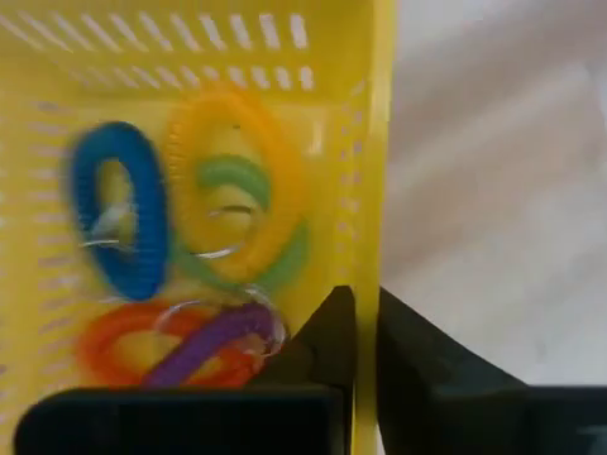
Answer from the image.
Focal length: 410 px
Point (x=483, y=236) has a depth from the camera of 180 mm.
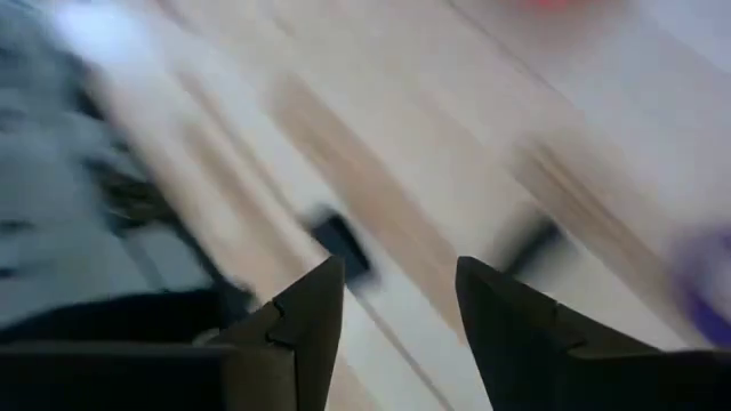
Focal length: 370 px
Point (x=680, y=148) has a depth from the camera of 163 mm.
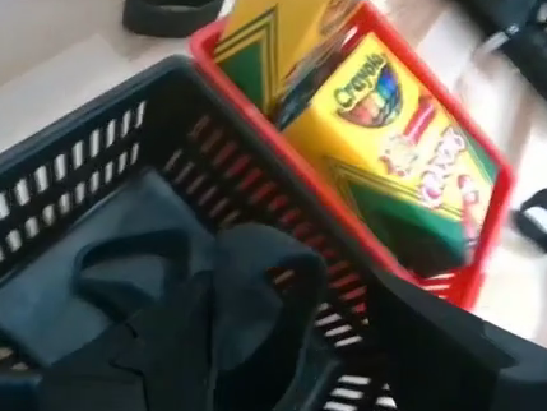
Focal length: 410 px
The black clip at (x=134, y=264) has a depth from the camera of 164 mm.
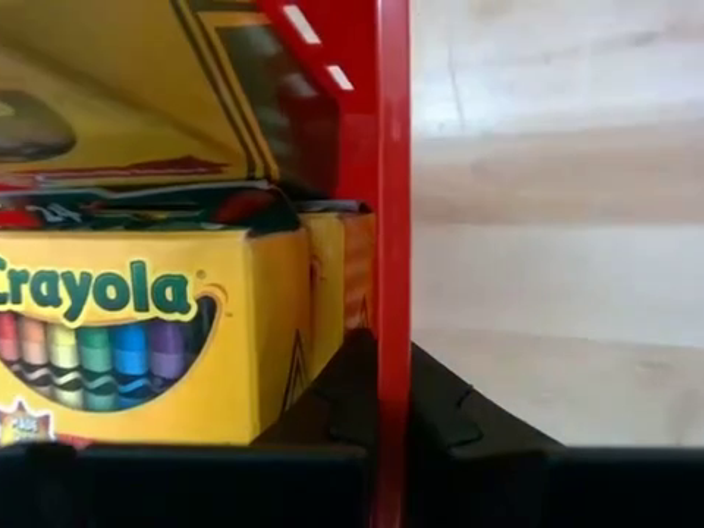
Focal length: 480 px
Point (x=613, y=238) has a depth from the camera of 183 mm.
